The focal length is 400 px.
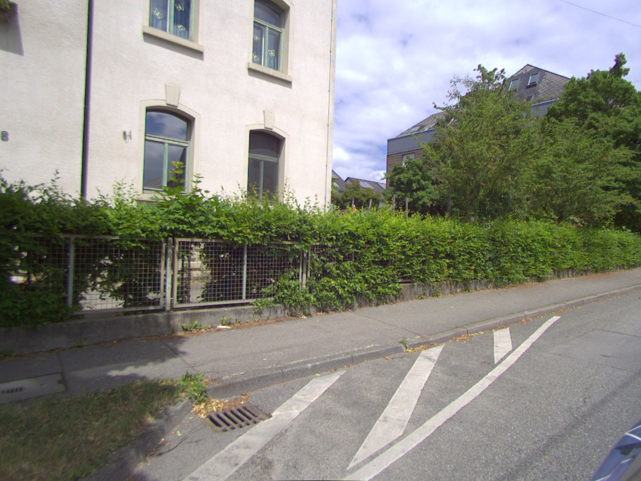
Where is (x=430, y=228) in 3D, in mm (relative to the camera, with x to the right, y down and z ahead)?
(2547, -271, 9199)

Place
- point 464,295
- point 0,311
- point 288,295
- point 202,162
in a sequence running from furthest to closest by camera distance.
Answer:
point 202,162 → point 464,295 → point 288,295 → point 0,311

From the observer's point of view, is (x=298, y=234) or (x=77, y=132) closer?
(x=298, y=234)

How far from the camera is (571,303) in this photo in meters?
8.82

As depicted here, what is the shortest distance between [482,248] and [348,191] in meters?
25.9

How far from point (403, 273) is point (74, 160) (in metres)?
7.24

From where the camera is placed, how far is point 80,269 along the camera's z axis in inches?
203

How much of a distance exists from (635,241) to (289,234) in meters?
19.0

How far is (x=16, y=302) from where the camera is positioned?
14.5ft

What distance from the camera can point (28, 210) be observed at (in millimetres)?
4615

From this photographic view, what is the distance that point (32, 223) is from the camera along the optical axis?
4.63 metres

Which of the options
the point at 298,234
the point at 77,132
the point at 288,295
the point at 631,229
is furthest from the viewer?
the point at 631,229

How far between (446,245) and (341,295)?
3415 millimetres

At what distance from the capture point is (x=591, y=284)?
1158 centimetres

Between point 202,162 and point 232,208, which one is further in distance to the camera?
point 202,162

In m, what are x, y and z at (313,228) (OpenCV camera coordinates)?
(-0.13, -0.20, 6.99)

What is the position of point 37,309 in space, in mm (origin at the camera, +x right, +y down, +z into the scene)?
(-3192, 751, 4482)

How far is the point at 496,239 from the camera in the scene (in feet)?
35.8

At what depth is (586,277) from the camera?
44.0ft

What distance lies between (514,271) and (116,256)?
10.4m

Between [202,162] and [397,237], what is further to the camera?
[202,162]

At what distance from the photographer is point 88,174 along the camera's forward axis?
8.56 metres

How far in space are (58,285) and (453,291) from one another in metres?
7.95
